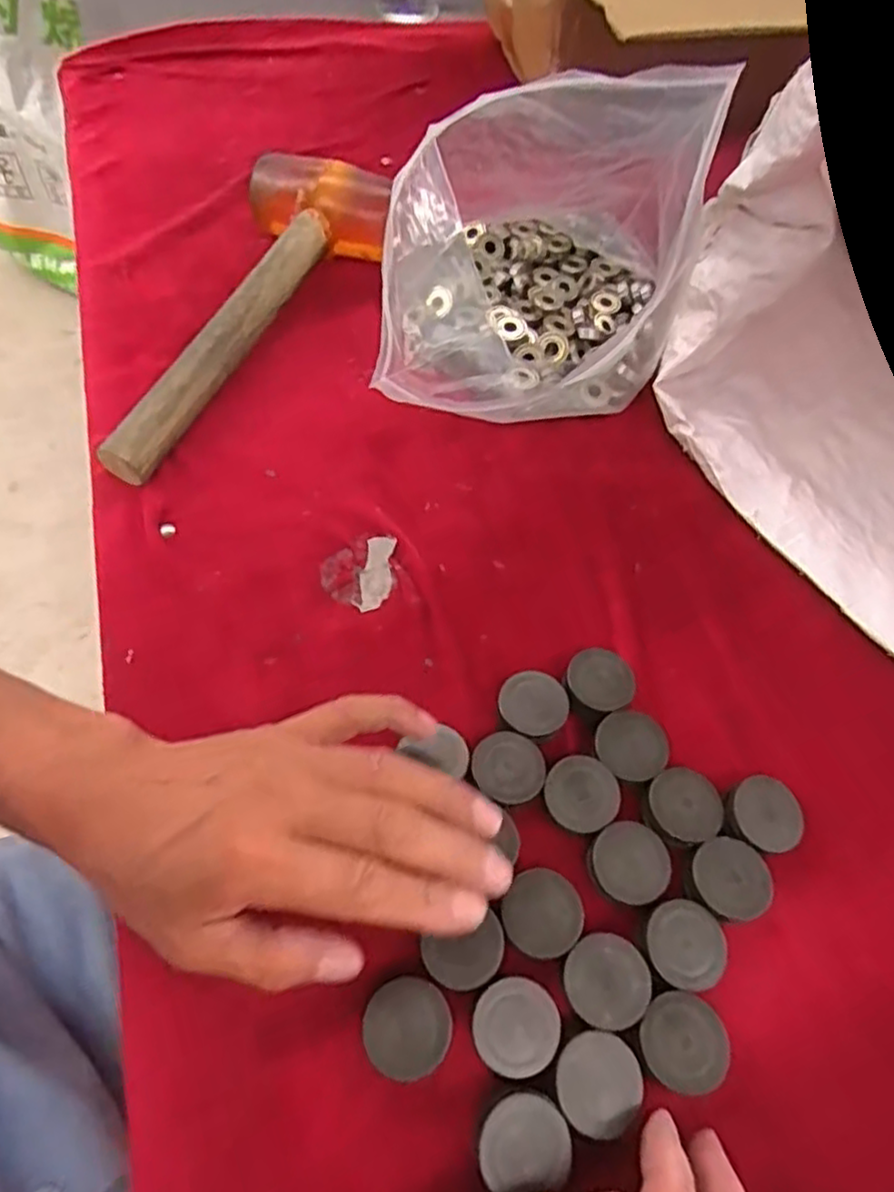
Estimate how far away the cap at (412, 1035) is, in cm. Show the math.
Endpoints: (407, 975), (407, 1083)
Real size ≈ 4.0 cm
Size in the image = 1083 - 975 = 108 px
Focal length ≈ 710 px
Distance = focal length × real size / size in the image = 710 × 4.0 / 108 = 26.3 cm
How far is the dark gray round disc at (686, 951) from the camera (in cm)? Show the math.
Endpoints: (685, 899), (685, 991)
Real size ≈ 3.7 cm
Size in the image = 991 - 899 = 92 px
Distance = focal length × real size / size in the image = 710 × 3.7 / 92 = 28.6 cm
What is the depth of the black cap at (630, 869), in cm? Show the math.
Endpoints: (630, 820), (630, 906)
Real size ≈ 3.6 cm
Size in the image = 906 - 820 = 86 px
Distance = focal length × real size / size in the image = 710 × 3.6 / 86 = 29.7 cm
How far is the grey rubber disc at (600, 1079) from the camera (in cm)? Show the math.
Endpoints: (600, 1031), (600, 1141)
Real size ≈ 4.0 cm
Size in the image = 1141 - 1031 = 110 px
Distance = focal length × real size / size in the image = 710 × 4.0 / 110 = 25.8 cm
